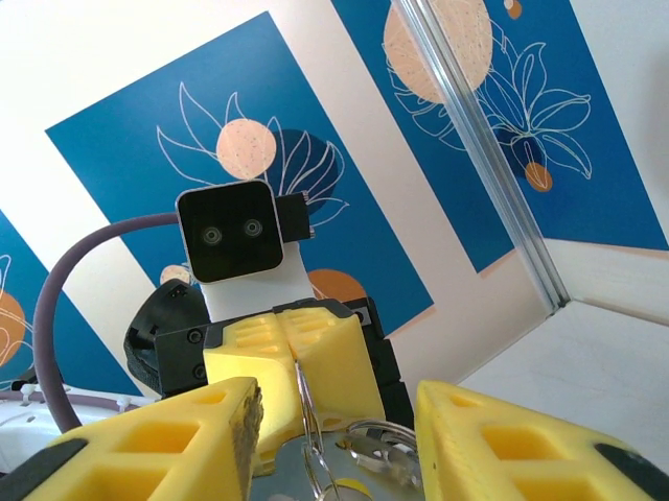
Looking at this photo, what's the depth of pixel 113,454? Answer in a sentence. Pixel 113,454 sits 6 cm from the camera.
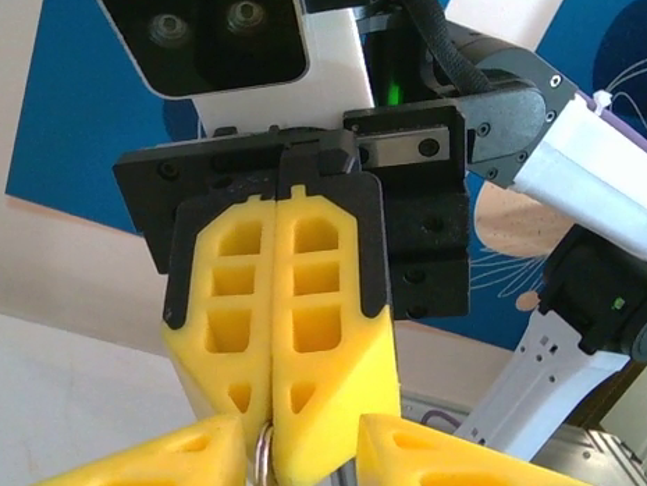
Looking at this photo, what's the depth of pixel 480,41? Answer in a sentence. Pixel 480,41 sits 25 cm from the camera.
